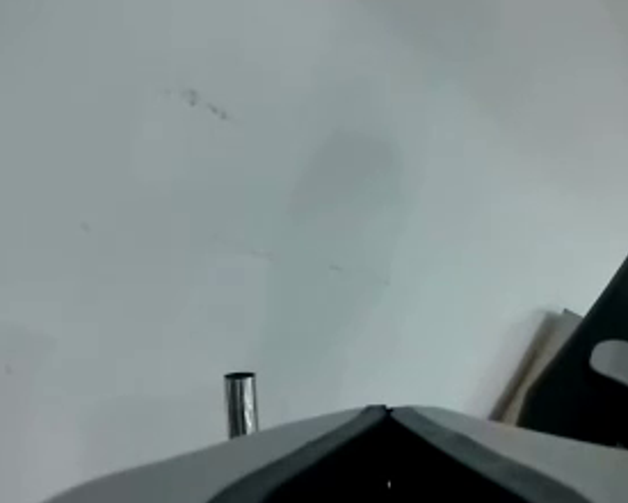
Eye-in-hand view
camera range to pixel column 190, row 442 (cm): 54.7
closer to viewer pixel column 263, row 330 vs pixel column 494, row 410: pixel column 263, row 330
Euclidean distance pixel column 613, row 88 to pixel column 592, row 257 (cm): 54.9
